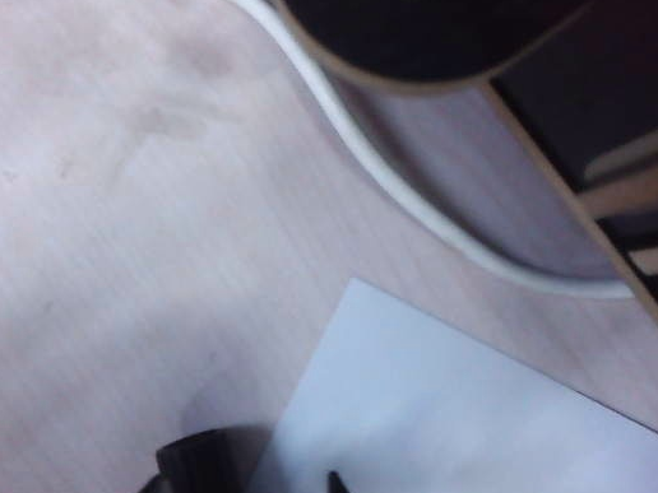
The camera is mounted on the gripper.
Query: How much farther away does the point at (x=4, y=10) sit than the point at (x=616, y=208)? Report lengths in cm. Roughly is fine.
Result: 5
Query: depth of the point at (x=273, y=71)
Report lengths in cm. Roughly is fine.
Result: 14
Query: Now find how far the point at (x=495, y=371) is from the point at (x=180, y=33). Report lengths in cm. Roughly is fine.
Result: 11
